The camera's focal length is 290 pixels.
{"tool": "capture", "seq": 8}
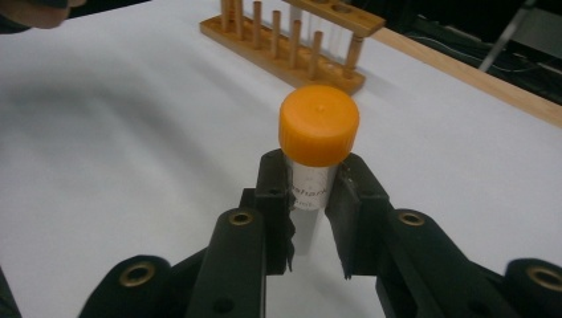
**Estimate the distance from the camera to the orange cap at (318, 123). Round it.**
6 centimetres.

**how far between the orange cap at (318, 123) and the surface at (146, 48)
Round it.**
40 centimetres.

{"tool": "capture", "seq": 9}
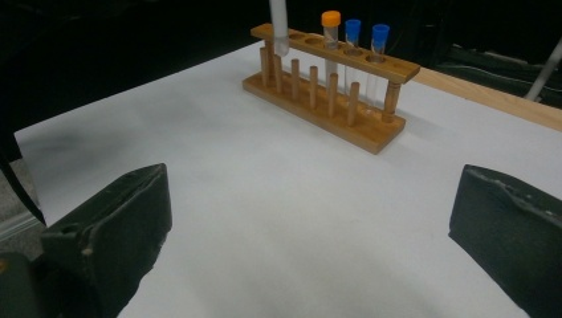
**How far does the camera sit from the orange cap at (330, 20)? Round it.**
33 centimetres.

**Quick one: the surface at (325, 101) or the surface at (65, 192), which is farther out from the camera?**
The surface at (325, 101).

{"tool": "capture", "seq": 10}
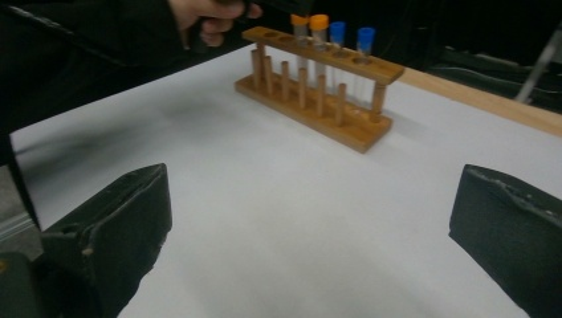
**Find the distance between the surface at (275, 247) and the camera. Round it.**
26 centimetres.

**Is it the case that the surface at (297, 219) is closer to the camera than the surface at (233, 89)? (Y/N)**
Y.

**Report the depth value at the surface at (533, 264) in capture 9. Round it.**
6 centimetres.

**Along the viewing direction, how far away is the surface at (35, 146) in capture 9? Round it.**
38 centimetres.

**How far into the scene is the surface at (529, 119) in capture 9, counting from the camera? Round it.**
40 centimetres.

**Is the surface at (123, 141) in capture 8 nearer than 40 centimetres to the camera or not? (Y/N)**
Y.

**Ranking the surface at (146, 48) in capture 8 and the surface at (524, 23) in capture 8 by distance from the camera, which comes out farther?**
The surface at (524, 23) in capture 8.

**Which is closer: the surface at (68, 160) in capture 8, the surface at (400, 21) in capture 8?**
The surface at (68, 160) in capture 8.

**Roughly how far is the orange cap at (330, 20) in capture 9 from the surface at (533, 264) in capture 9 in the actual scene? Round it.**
32 centimetres.

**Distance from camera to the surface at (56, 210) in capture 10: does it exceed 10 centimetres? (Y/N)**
Y.

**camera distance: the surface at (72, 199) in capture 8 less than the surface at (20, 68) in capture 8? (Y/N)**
Y.

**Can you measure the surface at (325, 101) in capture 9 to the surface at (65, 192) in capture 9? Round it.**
33 centimetres.

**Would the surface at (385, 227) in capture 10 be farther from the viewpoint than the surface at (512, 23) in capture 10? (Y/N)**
N.

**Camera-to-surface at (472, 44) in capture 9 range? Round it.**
187 centimetres.

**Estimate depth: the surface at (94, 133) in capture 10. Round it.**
40 centimetres.

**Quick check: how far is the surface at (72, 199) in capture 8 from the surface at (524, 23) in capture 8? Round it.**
181 centimetres.

